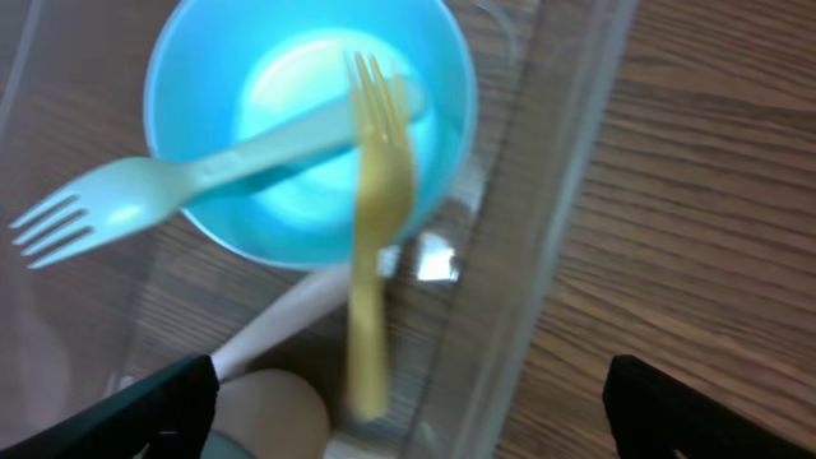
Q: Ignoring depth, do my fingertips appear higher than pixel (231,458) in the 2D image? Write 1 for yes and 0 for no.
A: 1
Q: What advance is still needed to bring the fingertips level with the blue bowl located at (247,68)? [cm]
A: 12.0
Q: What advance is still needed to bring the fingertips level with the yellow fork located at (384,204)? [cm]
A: 6.7
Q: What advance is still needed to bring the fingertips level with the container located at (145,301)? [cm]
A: 11.3
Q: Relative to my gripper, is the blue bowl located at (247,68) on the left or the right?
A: left
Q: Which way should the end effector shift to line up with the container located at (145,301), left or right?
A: left
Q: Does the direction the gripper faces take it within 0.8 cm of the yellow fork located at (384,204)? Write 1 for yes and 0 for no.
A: 0
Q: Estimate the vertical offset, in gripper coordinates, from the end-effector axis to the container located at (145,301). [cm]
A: 5.7 down
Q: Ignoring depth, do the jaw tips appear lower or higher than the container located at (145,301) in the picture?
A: lower
